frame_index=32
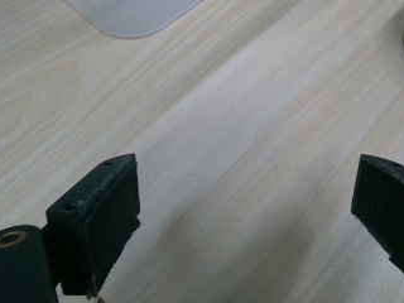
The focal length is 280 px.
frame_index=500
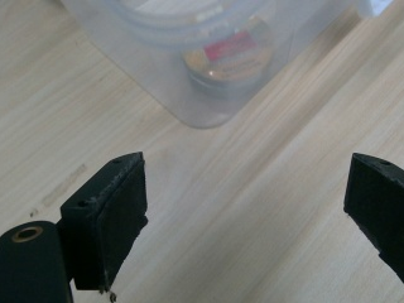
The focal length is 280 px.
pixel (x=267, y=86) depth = 9 inches
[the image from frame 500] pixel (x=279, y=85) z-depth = 9 inches
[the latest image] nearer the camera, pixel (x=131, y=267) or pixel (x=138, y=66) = pixel (x=131, y=267)
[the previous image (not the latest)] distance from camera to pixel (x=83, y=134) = 6 inches
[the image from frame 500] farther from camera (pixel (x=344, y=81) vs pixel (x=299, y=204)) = pixel (x=344, y=81)
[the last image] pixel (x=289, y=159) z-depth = 8 inches
